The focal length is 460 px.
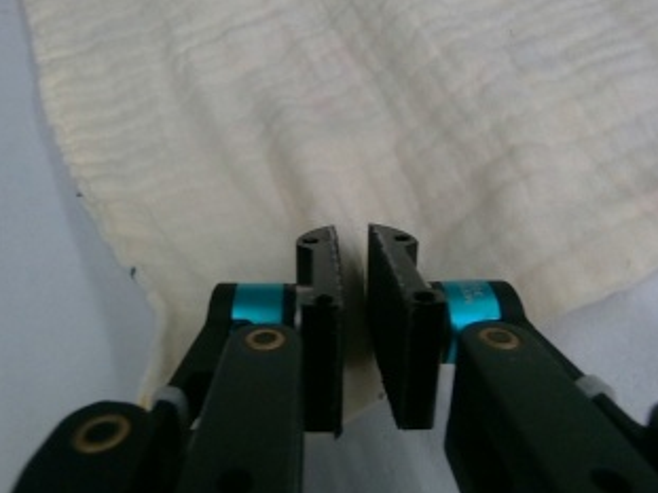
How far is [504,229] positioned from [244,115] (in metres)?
0.075

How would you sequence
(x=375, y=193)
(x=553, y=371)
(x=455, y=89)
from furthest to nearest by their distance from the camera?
(x=455, y=89), (x=375, y=193), (x=553, y=371)

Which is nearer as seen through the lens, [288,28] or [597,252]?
[597,252]

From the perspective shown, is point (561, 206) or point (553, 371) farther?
point (561, 206)

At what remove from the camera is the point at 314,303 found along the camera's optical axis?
0.073m

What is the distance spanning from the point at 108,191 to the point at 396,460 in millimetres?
90

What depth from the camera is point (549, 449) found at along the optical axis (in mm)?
50

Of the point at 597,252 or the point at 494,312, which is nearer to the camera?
the point at 494,312

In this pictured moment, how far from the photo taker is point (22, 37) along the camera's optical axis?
0.521ft

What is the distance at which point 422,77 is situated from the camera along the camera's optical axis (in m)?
0.141

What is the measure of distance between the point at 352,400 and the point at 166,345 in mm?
38

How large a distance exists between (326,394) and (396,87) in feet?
0.325

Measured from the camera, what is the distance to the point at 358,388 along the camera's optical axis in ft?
0.284

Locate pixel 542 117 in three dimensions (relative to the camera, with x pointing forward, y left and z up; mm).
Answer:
(131, -59, 36)

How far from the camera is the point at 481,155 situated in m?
0.126

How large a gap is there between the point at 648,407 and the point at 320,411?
0.067m

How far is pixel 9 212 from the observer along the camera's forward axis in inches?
4.88

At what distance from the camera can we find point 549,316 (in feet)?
0.299

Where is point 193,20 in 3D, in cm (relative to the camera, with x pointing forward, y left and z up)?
(15.7, 4.7, 7.9)

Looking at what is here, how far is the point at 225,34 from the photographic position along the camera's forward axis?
15.3 cm

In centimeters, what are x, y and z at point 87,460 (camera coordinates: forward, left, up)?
(4.8, 2.6, -2.3)

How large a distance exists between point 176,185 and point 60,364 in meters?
0.050

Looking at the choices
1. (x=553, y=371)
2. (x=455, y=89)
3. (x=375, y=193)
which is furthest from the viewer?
(x=455, y=89)
